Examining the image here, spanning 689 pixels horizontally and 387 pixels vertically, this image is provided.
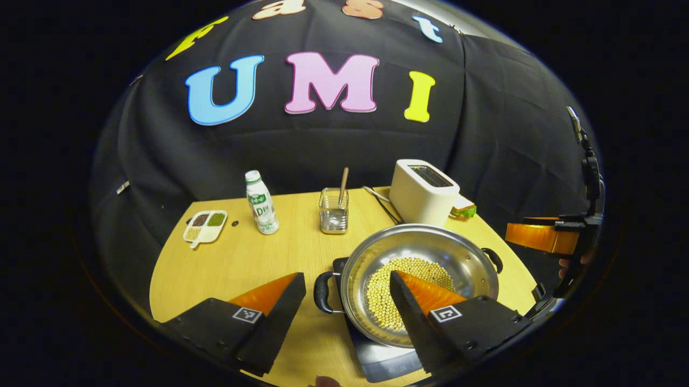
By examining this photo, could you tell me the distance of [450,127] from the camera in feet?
2.417

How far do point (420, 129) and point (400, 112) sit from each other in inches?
5.76

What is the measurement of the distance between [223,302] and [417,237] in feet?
1.053

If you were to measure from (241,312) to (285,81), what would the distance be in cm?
70.8

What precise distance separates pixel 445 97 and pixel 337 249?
922 mm

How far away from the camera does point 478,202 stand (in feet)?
2.471

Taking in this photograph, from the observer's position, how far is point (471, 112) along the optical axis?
0.636 meters

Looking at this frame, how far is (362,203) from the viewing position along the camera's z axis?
0.597m

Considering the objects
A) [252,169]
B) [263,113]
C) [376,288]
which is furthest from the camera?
[252,169]

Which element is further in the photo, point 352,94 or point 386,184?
point 386,184

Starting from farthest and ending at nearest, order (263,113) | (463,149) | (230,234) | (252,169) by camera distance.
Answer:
(463,149)
(252,169)
(263,113)
(230,234)

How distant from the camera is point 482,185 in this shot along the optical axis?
2.355ft

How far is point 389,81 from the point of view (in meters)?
0.543

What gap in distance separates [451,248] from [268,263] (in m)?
0.420

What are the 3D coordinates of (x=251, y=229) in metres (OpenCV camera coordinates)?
(-0.289, 0.117, 0.474)

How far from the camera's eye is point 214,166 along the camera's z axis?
0.558 m

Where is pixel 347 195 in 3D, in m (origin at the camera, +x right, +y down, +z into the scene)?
(0.009, -0.005, 0.498)

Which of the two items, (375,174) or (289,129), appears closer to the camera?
(289,129)

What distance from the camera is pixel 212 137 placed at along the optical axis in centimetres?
49.0

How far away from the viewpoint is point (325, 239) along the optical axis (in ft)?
1.477

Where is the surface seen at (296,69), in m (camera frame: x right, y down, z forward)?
(-0.174, -0.530, 0.447)

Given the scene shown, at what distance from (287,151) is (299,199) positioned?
227 mm

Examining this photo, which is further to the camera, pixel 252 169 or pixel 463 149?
pixel 463 149
